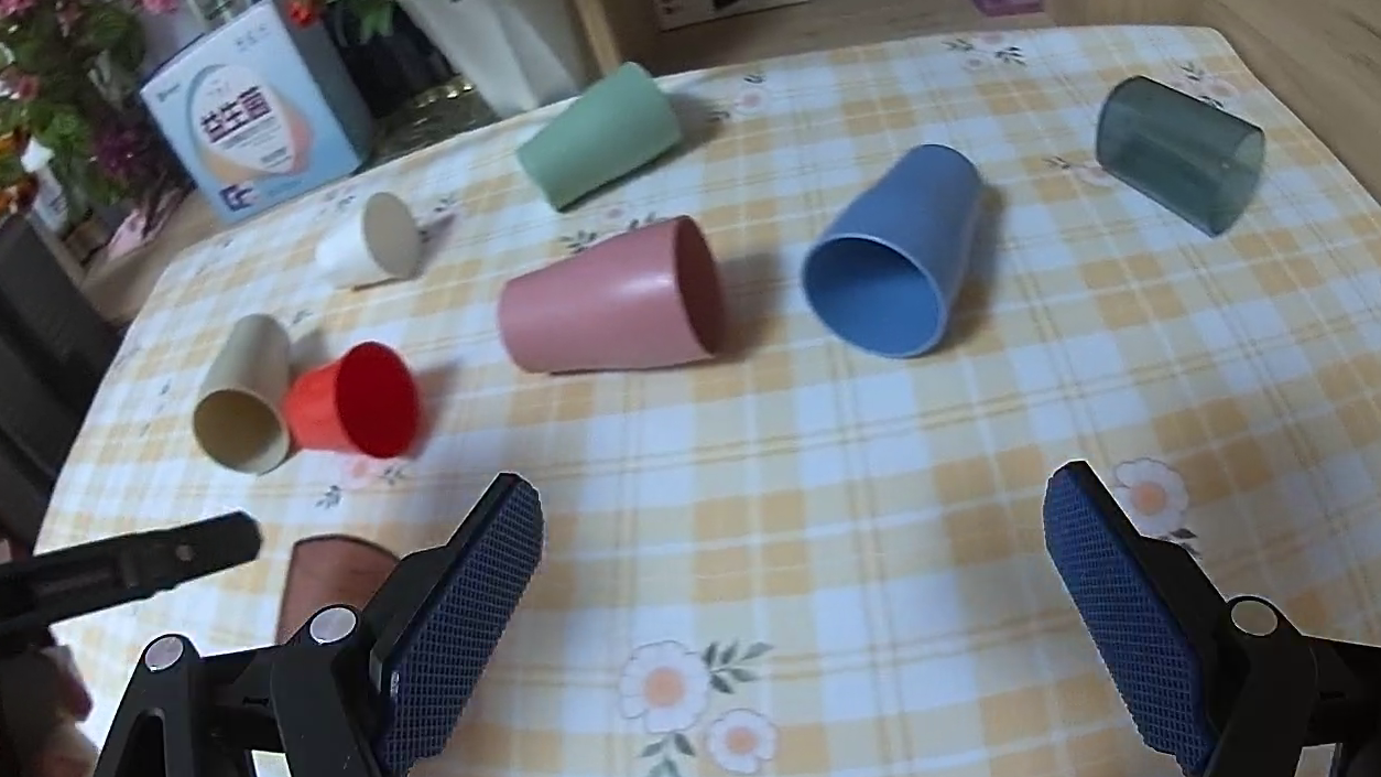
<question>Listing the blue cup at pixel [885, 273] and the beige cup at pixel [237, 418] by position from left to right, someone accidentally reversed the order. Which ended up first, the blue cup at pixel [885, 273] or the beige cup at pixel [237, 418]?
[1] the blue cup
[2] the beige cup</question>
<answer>[1] the blue cup</answer>
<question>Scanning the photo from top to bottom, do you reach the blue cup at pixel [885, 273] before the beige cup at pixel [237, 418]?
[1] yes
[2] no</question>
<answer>[1] yes</answer>
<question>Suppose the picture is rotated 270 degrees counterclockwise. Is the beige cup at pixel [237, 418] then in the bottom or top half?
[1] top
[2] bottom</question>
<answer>[1] top</answer>
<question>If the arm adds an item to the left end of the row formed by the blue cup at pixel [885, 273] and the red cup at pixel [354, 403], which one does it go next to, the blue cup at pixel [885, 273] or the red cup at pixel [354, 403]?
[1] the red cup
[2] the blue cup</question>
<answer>[1] the red cup</answer>
